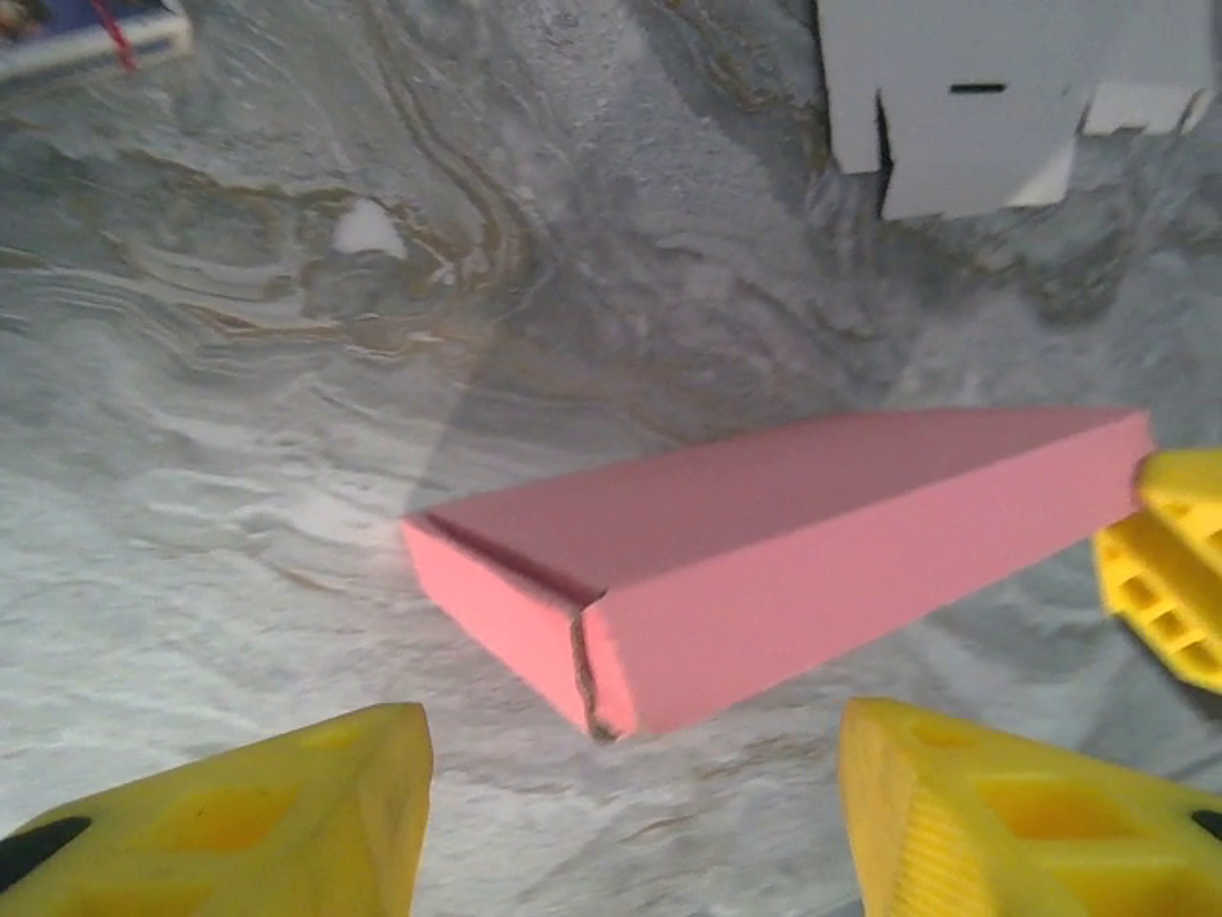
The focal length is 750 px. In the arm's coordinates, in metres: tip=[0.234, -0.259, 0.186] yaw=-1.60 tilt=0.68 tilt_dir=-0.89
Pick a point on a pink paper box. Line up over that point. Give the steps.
Pink paper box: pixel (655, 591)
Going straight down, the gripper lands at: (353, 558)
Error right in the picture ≈ 0.028 m
Error up in the picture ≈ 0.010 m (as if seen from straight overhead; perspective puts the point's pixel below the landing spot)
Picture right, in the arm's axes = (cos(yaw), sin(yaw)) = (cos(-1.60), sin(-1.60)) = (-0.029, -1.000)
Picture up, in the arm's axes = (-sin(yaw), cos(yaw)) = (1.000, -0.029)
Move = error right × picture right + error up × picture up = 0.028 × (-0.029, -1.000) + 0.010 × (1.000, -0.029) = (0.009, -0.028) m
Goal = tip + move = (0.234, -0.259) + (0.009, -0.028) = (0.243, -0.287) m
Distance to move = √(0.009² + (-0.028)²) = 0.029 m
Lined up already (within 0.02 m)? 0.029 ≥ 0.02, so no
